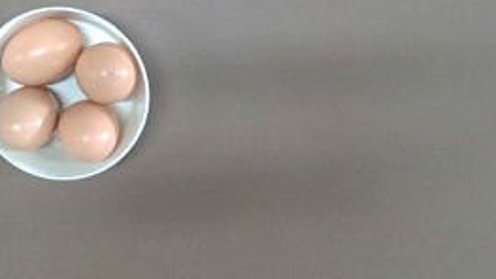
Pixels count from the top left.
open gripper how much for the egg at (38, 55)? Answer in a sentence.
I'd estimate 5.7 cm.
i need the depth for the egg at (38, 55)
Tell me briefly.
Depth: 49.2 cm.
